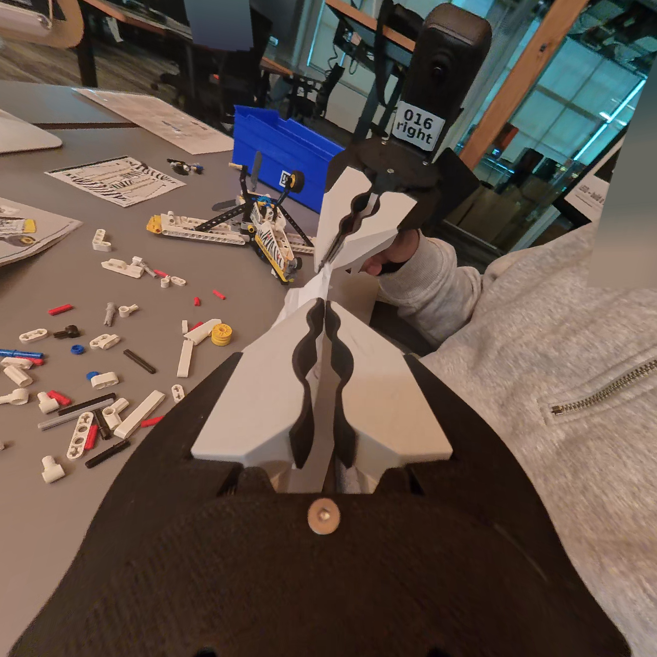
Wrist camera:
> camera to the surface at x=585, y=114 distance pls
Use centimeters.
459.0
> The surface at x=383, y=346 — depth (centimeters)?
9.9
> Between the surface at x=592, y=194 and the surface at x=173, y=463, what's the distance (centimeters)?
93.9
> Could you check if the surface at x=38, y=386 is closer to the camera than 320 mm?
Yes.
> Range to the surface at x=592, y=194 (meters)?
0.644
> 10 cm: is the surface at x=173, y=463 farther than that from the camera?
No.
